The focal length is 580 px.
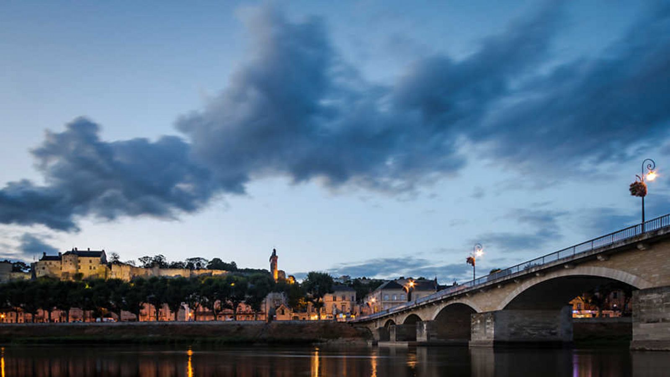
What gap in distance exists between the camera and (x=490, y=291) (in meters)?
59.1

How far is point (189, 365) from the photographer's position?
122 feet

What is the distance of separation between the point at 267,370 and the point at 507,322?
31.3 meters

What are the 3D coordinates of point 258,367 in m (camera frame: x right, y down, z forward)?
(-4.62, 10.80, 35.31)

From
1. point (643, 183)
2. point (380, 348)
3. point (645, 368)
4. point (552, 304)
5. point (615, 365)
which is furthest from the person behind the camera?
point (380, 348)

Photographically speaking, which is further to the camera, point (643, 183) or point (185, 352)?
point (185, 352)

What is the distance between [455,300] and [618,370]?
38.0m

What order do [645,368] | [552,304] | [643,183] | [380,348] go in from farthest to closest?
[380,348], [552,304], [643,183], [645,368]

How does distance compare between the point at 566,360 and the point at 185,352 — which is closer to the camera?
the point at 566,360

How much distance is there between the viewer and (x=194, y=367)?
3534 cm

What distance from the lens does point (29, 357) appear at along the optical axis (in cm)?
5131

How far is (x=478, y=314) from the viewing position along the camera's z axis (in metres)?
59.9

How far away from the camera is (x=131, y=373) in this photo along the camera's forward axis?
31.5 metres

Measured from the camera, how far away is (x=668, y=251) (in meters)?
35.4

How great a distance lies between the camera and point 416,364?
35.8 m

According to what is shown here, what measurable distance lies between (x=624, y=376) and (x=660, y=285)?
13232mm

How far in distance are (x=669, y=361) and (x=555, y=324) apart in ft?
91.1

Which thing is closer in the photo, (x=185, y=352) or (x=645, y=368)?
(x=645, y=368)

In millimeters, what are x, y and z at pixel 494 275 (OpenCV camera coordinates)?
(15889, 8642, 58094)

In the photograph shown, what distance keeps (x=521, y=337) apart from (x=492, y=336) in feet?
8.74

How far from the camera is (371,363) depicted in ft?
126

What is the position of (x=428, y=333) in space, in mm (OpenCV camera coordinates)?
(11487, 17809, 71688)

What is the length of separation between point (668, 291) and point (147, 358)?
37772 millimetres
